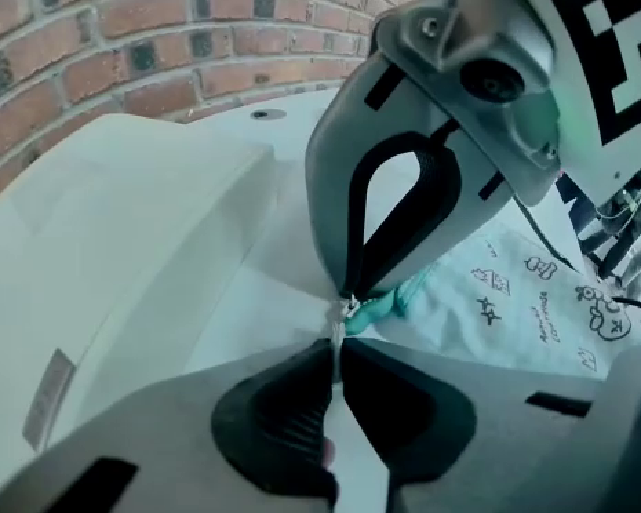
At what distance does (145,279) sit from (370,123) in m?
0.11

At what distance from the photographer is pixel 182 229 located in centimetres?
8.0

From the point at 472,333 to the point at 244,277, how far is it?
0.452 ft

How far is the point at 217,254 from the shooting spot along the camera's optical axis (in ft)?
0.35

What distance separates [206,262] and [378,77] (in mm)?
117

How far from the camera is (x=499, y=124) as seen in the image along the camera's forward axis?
6.5 centimetres

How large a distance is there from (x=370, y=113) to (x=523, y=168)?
0.09 metres

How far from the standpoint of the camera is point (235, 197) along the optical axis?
0.10 m

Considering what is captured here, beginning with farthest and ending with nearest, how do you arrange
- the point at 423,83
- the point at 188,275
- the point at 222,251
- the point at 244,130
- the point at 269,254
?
the point at 244,130, the point at 269,254, the point at 222,251, the point at 188,275, the point at 423,83

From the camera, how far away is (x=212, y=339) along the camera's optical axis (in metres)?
0.11

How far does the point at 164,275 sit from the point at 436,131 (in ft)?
0.44

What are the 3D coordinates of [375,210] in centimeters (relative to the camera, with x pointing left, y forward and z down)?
(-4.9, 18.0, -4.1)

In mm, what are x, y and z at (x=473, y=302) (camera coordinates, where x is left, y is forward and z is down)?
(-90, 106, 29)

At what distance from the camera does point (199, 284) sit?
0.318 ft

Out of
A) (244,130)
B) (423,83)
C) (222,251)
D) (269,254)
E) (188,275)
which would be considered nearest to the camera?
(423,83)

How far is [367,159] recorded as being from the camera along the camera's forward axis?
0.09 m

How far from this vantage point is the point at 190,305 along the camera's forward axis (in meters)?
0.10

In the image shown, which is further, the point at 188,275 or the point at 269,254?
the point at 269,254

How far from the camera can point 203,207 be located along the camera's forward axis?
3.48 inches

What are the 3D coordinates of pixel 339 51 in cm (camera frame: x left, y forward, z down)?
(-4.0, 36.7, -49.3)

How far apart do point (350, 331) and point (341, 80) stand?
60.4 centimetres

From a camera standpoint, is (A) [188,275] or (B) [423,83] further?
(A) [188,275]

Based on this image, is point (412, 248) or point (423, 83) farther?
point (412, 248)
